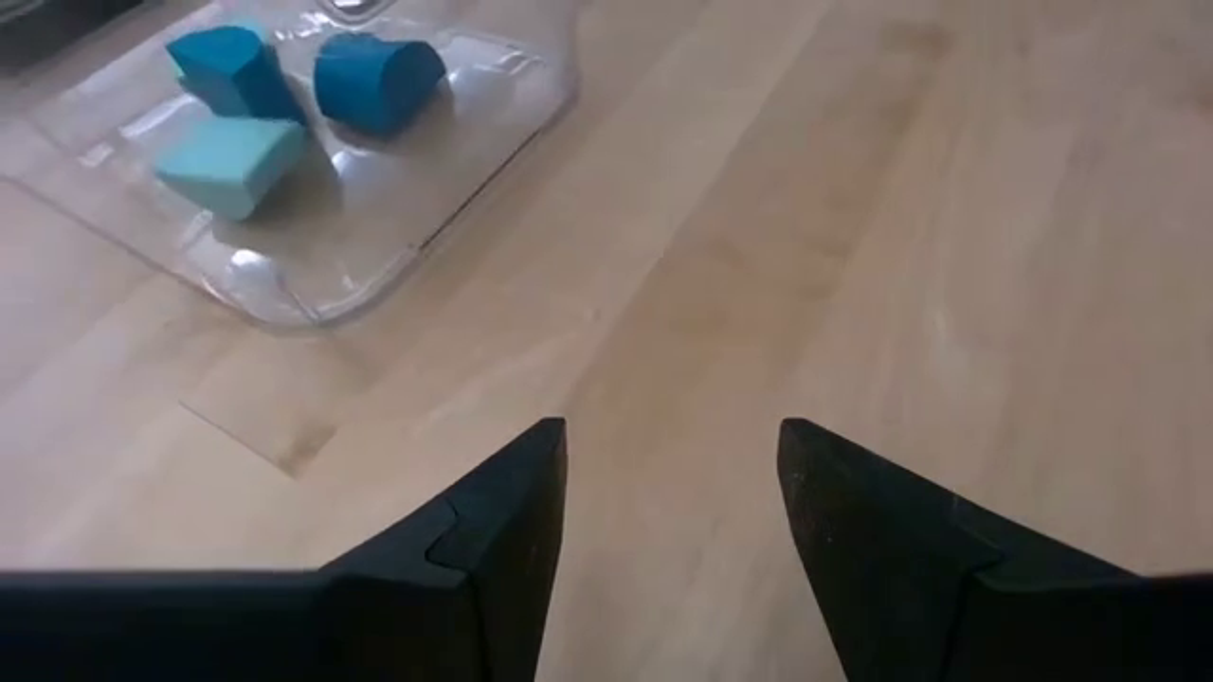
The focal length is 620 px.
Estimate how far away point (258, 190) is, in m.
0.191
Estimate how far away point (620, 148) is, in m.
0.205
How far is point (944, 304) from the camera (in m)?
0.158
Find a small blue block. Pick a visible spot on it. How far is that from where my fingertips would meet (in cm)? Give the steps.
Where the fingertips would meet: pixel (668, 455), depth ≈ 11.0 cm
Small blue block: pixel (237, 154), depth ≈ 18.9 cm
Ahead = object depth - fingertip depth = 18.9 - 11.0 = 7.9 cm
Right of the fingertips ≈ -12.6 cm
Down from the fingertips ≈ -7.9 cm
Distance = √(ahead² + right² + down²) = √(7.9² + (-12.6)² + (-7.9)²) = 16.8 cm
